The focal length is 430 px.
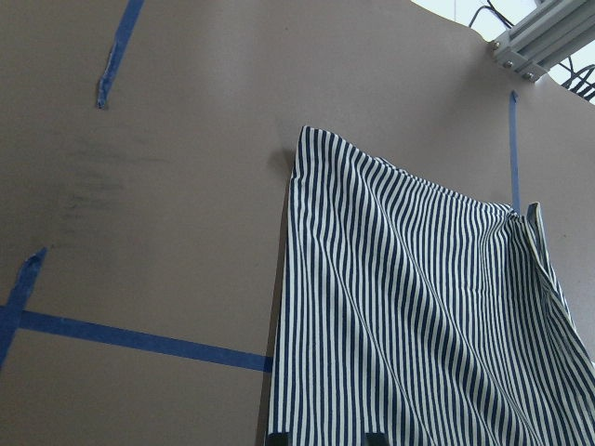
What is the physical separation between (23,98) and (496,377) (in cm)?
41.2

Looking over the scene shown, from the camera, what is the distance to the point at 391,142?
1.324 feet

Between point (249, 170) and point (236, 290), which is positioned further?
point (249, 170)

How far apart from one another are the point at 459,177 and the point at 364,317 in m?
0.187

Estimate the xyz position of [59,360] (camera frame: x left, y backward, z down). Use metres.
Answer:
(0.136, -0.245, 0.076)

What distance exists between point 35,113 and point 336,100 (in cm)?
23.5

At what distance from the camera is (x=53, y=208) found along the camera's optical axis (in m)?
0.266

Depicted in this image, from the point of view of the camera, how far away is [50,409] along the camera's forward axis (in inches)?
9.30

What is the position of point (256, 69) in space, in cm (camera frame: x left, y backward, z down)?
(3.5, -36.2, -13.1)

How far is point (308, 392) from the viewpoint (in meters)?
0.296

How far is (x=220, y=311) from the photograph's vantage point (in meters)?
0.291

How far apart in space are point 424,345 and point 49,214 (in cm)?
28.4

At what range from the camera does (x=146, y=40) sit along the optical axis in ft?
1.071

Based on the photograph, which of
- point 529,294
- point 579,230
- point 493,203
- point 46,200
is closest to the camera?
point 46,200

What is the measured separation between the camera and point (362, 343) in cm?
32.3

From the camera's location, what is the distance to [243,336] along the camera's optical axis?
0.958ft

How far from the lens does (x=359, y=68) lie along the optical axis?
413mm

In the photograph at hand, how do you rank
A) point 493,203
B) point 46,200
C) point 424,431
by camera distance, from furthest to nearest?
point 493,203
point 424,431
point 46,200

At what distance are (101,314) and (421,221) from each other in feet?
0.871

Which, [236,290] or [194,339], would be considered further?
[236,290]

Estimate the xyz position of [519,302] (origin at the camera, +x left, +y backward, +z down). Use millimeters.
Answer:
(-206, -402, 72)

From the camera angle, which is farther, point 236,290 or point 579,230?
point 579,230

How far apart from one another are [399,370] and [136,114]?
0.269 metres
